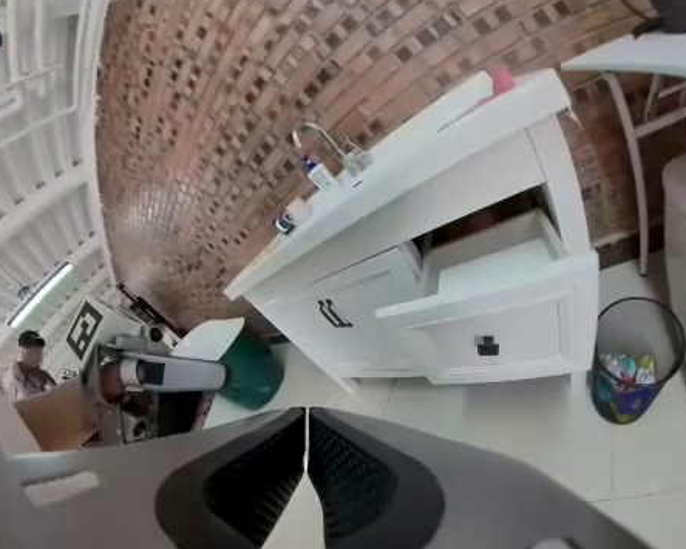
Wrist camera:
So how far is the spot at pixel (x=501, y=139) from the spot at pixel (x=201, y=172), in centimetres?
I'd say 147.3 centimetres.

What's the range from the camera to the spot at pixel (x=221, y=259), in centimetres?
The spot at pixel (x=221, y=259) sits about 169.5 centimetres away.

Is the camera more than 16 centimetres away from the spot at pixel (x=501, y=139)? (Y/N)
Y

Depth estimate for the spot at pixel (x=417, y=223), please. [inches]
Somewhere near 17.9 inches.

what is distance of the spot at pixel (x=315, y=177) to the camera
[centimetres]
It's 91.4 centimetres away.

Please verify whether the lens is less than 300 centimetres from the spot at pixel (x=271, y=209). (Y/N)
Y

